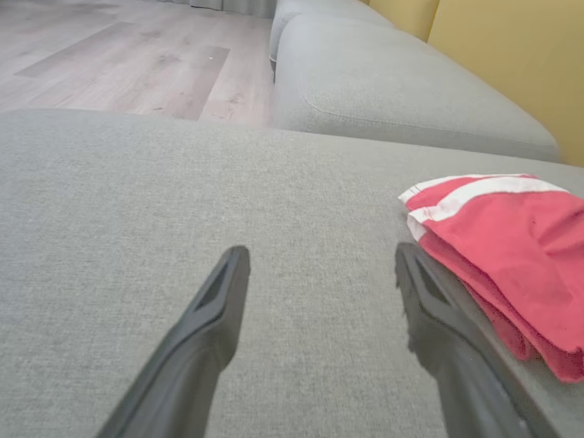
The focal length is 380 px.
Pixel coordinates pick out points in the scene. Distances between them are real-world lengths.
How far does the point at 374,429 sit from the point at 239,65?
6.924 feet

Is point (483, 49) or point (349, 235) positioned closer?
point (349, 235)

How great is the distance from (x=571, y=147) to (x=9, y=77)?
186.8 cm

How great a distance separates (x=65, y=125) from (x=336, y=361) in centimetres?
37.1

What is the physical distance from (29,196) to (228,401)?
0.731 feet

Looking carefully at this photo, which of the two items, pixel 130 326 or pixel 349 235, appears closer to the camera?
pixel 130 326

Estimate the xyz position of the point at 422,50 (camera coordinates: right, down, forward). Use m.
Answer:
(0.409, -0.528, 1.149)

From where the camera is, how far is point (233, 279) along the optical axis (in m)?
0.092

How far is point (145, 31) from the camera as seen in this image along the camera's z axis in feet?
7.864

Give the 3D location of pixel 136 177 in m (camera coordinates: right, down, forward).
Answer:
(-0.129, -0.035, 0.323)

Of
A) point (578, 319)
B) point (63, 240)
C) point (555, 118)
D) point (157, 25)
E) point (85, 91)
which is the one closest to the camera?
point (578, 319)

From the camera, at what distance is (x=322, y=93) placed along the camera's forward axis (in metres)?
0.706

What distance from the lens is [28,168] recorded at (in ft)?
1.059

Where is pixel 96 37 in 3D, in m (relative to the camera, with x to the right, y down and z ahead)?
(-1.073, -1.000, 2.124)

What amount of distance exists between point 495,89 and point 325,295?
3.085 feet

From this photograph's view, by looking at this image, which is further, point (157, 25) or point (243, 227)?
point (157, 25)

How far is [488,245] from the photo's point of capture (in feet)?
0.786

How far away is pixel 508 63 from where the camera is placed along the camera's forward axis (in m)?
0.991

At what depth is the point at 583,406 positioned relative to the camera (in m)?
0.196

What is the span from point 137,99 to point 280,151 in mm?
1274

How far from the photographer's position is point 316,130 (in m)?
0.677

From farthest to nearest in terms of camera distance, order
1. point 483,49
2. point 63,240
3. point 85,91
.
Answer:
point 85,91 → point 483,49 → point 63,240

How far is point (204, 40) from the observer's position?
2405mm
